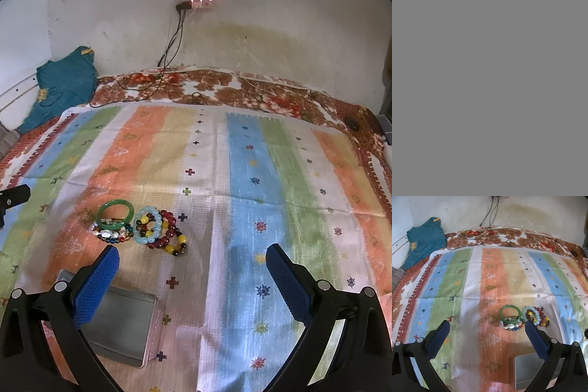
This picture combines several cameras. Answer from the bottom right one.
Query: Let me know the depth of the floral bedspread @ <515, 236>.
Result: 67 centimeters
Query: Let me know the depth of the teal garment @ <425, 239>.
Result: 56 centimeters
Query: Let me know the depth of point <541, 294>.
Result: 34 centimeters
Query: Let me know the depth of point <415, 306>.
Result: 31 centimeters
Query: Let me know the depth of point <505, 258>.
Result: 49 centimeters
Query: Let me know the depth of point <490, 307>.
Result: 31 centimeters
